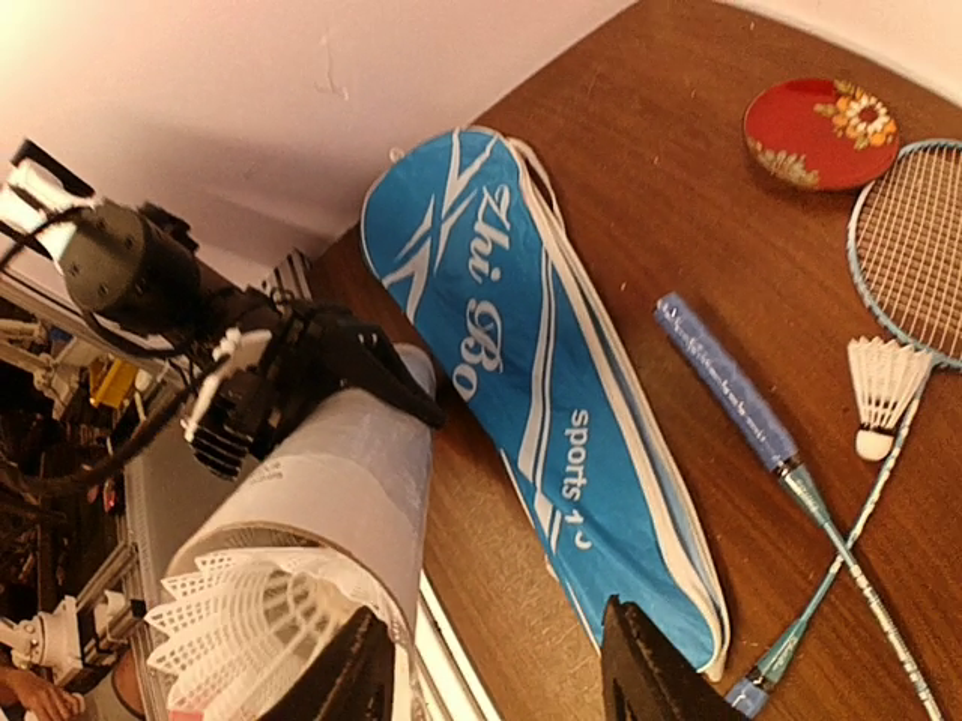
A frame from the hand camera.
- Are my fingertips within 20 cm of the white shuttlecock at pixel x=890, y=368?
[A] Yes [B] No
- B
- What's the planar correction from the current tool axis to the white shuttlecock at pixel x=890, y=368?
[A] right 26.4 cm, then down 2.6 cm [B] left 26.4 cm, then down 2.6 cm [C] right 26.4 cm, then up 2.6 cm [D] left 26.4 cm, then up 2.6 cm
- A
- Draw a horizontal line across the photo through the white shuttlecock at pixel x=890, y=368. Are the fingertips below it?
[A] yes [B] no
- A
